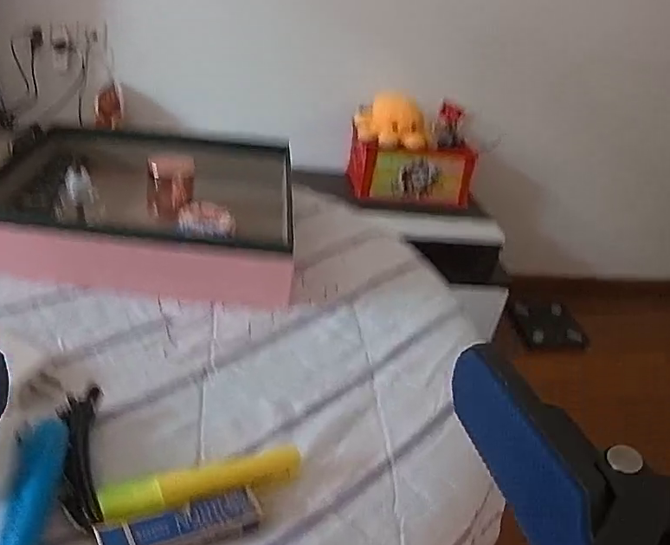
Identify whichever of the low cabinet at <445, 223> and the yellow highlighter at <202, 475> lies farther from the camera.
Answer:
The low cabinet, by depth.
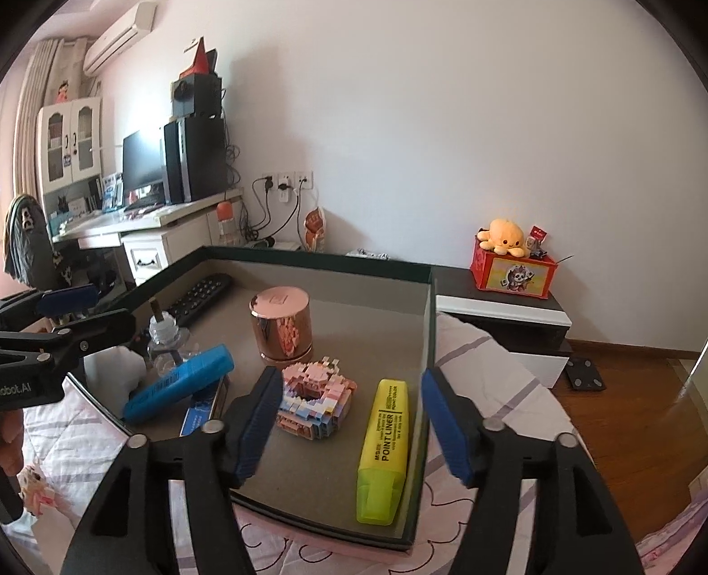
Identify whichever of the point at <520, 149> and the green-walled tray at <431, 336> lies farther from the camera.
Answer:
The point at <520, 149>, by depth.
